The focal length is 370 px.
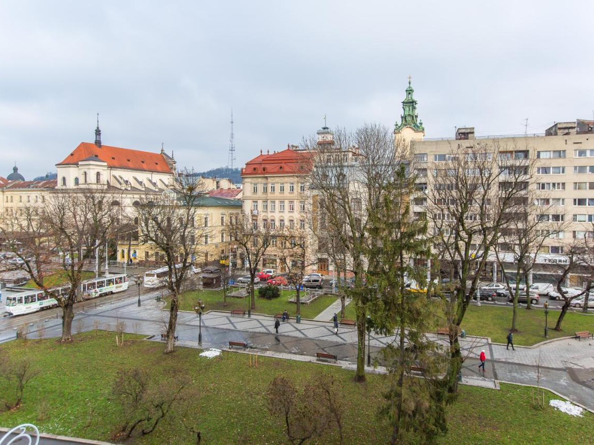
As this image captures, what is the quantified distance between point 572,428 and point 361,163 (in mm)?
16608

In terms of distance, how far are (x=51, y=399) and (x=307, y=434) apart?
39.3 feet

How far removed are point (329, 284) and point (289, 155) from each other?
18793 mm

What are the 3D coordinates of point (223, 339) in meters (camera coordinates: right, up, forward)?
(-4.80, -7.71, 24.67)

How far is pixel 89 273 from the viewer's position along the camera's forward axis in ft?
164

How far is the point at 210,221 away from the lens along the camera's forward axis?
5474cm

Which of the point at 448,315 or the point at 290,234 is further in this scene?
the point at 290,234

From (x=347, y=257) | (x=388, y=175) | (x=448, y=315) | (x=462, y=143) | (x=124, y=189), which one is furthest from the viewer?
(x=124, y=189)

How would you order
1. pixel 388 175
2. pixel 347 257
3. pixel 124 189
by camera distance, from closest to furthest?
1. pixel 388 175
2. pixel 347 257
3. pixel 124 189

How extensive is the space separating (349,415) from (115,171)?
73.3 meters

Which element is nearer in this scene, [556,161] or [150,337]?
[150,337]

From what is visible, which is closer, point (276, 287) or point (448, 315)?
point (448, 315)

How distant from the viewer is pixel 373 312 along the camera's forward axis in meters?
11.5

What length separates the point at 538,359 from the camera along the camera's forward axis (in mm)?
19080

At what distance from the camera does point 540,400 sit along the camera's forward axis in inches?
623

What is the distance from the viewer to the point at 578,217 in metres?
39.9

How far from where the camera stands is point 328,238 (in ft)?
88.6

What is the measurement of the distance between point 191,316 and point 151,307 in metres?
5.57

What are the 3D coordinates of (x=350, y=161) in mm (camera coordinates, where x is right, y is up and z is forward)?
(3807, 4271, 26194)

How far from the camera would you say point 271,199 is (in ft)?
165

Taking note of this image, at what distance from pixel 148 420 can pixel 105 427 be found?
1.83m

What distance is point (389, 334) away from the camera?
1164 cm

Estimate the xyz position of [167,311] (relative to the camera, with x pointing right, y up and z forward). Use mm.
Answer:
(-10902, -7519, 31846)
